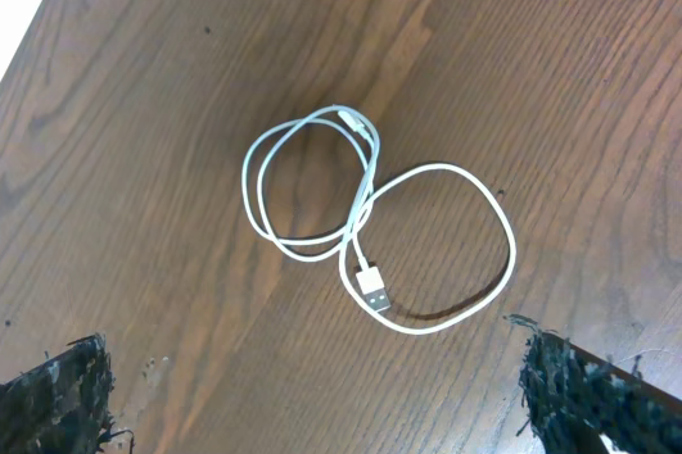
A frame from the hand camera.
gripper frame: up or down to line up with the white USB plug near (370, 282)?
down
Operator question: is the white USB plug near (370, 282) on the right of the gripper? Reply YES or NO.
YES
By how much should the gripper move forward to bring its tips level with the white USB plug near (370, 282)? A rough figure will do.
15 centimeters
